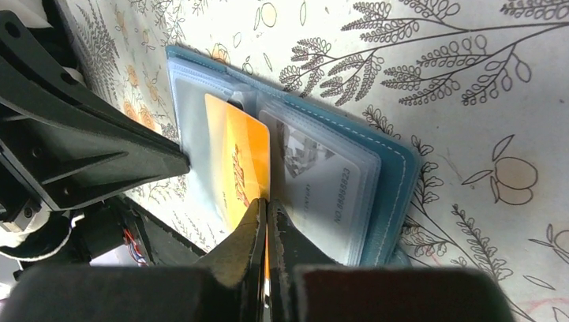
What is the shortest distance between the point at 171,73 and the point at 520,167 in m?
0.170

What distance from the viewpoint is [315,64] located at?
0.125 m

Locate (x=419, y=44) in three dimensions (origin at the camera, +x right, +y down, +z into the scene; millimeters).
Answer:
(37, -32, 94)

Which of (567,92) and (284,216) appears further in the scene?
(284,216)

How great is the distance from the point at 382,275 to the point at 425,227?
0.297 feet

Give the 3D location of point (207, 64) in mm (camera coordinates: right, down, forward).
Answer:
(-40, -50, 176)

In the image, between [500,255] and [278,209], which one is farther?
[278,209]

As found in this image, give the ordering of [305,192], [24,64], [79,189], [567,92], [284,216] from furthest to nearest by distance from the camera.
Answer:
[79,189]
[24,64]
[305,192]
[284,216]
[567,92]

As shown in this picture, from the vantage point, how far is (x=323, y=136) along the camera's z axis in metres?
0.125

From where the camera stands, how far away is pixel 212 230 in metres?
0.263

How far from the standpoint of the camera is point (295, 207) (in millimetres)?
148

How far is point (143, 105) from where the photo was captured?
11.04 inches

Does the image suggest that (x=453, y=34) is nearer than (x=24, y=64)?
Yes

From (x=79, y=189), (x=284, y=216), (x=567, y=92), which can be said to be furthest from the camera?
(x=79, y=189)

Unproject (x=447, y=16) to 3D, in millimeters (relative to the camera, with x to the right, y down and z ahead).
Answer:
(41, -36, 87)

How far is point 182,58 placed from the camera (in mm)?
190

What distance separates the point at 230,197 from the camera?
0.593 feet

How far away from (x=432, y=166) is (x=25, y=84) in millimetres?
184

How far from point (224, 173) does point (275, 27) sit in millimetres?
78

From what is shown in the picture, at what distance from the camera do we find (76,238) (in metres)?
0.458

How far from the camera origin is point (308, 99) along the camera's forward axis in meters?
0.134

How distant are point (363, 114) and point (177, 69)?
11.4 cm

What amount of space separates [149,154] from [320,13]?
12.6cm
